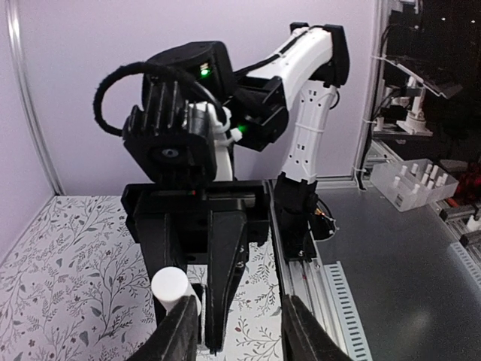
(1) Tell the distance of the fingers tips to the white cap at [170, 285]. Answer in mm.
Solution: 28 mm
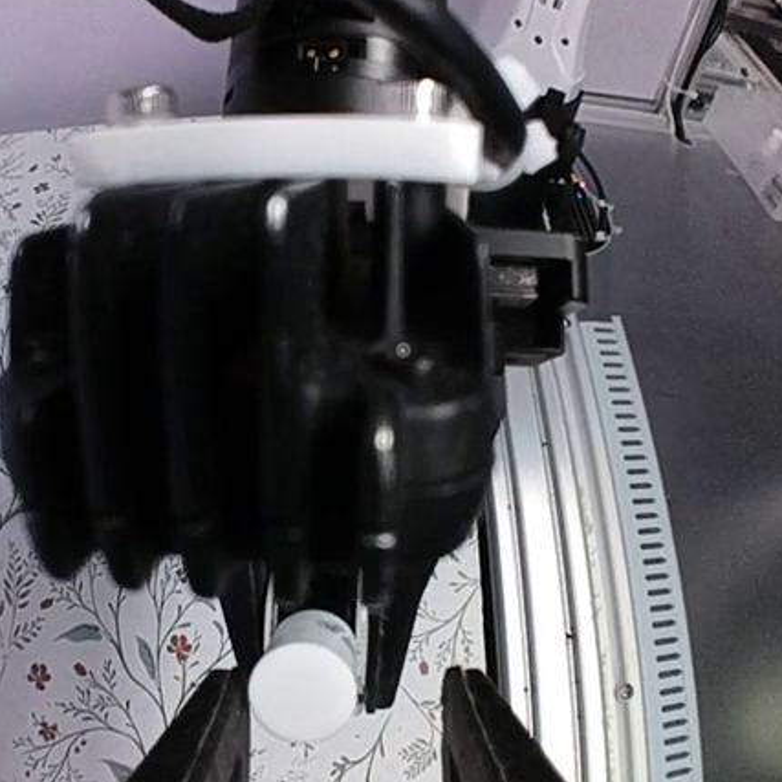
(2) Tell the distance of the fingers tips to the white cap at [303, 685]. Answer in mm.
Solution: 17 mm
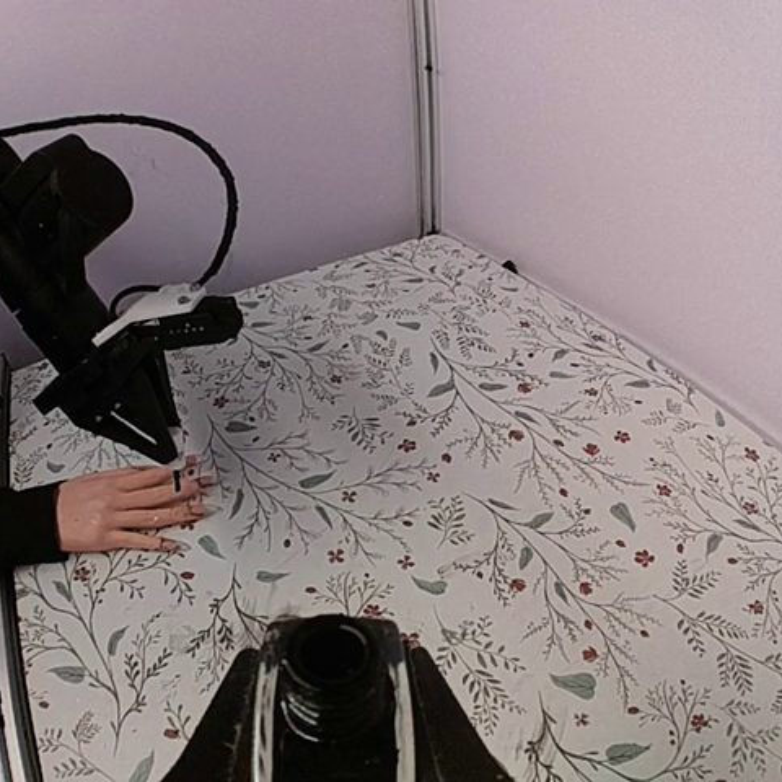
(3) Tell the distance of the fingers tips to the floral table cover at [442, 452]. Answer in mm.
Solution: 418 mm
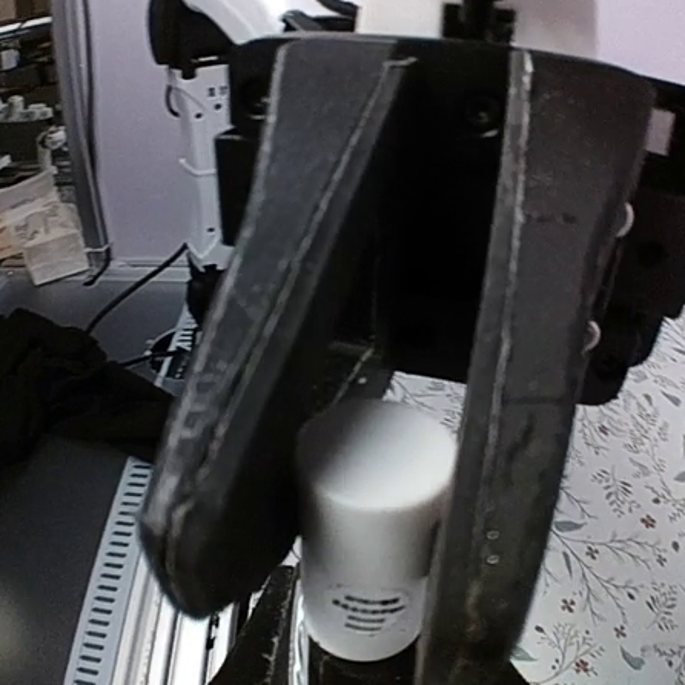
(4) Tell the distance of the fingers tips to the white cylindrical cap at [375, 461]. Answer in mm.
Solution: 62 mm
